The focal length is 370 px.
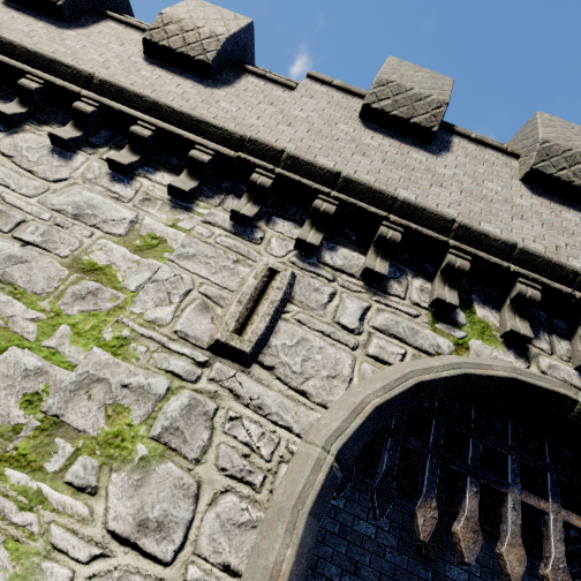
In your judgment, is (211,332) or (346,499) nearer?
(211,332)

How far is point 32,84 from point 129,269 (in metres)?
3.80

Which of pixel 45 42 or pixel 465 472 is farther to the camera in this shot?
pixel 45 42

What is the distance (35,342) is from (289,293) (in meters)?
2.88

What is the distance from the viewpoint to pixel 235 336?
400 centimetres

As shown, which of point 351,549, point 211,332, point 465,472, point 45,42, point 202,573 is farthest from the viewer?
point 45,42

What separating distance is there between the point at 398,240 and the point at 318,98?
11.5ft

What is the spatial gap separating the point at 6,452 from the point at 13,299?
1.69m

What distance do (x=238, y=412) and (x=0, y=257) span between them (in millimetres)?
3304

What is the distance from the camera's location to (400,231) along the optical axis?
5.40 metres

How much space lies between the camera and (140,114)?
5.71 metres

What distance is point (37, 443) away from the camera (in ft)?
9.86

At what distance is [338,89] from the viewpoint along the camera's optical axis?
24.6 feet

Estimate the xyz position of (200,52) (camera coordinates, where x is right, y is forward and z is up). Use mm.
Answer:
(-1596, 6565, 4099)

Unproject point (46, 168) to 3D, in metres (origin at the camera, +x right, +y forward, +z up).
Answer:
(-3.50, 5.15, 1.73)

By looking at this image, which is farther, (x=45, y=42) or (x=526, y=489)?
(x=45, y=42)

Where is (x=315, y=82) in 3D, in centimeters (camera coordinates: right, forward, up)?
(44, 750, 402)

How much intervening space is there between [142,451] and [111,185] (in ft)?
12.6

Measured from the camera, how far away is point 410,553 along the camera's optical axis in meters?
5.46

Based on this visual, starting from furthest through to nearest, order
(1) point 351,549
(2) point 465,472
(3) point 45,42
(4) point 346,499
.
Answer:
1. (3) point 45,42
2. (4) point 346,499
3. (1) point 351,549
4. (2) point 465,472

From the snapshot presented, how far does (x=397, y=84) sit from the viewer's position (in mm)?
6952

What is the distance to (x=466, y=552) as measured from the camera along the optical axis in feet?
12.7

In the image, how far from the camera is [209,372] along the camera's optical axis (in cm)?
380
